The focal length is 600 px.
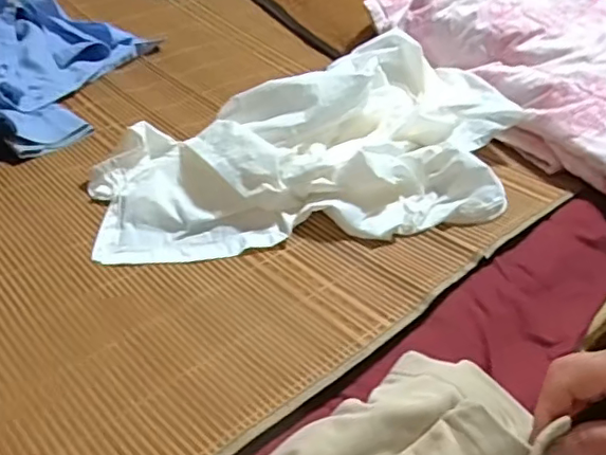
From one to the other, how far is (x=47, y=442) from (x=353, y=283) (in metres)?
0.301

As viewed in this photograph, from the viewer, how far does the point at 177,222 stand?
636 mm

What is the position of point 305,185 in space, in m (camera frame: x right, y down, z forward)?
(0.002, -0.045, 0.654)

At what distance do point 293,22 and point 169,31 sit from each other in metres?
0.214

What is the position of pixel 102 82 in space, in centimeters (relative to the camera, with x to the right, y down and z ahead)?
(-29.5, -21.4, 88.3)

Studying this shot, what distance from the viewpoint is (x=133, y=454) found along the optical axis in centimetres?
42.4

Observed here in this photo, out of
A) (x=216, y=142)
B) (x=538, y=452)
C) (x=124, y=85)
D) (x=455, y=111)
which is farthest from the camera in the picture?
(x=124, y=85)

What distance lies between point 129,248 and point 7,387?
7.20 inches

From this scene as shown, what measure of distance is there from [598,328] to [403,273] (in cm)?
19.6

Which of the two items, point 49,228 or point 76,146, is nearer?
point 49,228

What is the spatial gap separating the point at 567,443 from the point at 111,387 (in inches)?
13.19

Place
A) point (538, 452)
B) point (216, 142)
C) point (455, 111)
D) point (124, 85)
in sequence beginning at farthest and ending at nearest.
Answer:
point (124, 85), point (455, 111), point (216, 142), point (538, 452)

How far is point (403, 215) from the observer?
0.644 m

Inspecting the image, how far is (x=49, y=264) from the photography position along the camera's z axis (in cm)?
58.6

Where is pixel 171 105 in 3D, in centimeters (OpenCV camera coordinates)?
(-18.7, -17.5, 85.9)

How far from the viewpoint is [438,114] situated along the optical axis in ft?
2.416

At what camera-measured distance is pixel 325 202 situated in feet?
2.118

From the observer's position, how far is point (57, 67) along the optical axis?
89.0 cm

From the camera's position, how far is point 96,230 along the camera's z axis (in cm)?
63.4

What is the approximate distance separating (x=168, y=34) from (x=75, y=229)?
0.505 m

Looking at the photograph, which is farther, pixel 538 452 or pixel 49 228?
pixel 49 228

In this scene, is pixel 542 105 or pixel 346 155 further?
pixel 542 105

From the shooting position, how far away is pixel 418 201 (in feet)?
2.159
